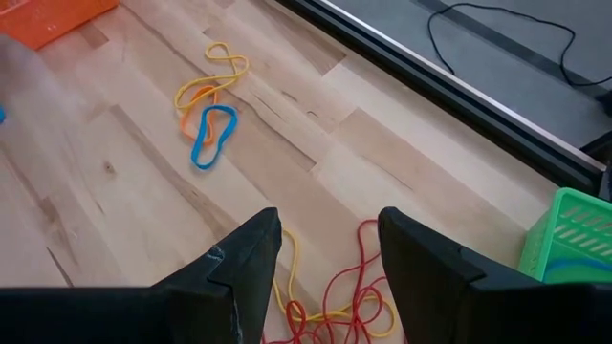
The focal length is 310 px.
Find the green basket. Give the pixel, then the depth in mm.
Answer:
(569, 234), 233 mm

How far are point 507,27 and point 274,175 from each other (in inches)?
62.86

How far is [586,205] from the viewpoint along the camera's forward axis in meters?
0.207

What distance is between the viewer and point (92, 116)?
343 mm

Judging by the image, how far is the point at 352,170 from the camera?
0.288 meters

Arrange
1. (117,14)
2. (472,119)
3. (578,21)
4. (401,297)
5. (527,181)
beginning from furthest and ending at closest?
1. (578,21)
2. (117,14)
3. (472,119)
4. (527,181)
5. (401,297)

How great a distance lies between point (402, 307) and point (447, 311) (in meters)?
0.023

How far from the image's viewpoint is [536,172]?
0.885 feet

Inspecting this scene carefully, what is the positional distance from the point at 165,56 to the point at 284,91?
0.158m

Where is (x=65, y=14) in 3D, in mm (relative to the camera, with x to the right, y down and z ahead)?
(-298, -195, 385)

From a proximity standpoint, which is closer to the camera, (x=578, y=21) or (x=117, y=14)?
(x=117, y=14)

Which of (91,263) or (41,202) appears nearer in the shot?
(91,263)

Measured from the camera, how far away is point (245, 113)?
0.325m

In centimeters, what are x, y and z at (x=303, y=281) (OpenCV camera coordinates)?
(-0.1, 9.0, 25.1)

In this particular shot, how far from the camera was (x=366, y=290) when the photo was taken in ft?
0.797

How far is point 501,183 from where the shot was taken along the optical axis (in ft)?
0.880

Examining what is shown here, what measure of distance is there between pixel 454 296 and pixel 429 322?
0.046 ft

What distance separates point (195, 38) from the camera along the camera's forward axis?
37.7cm
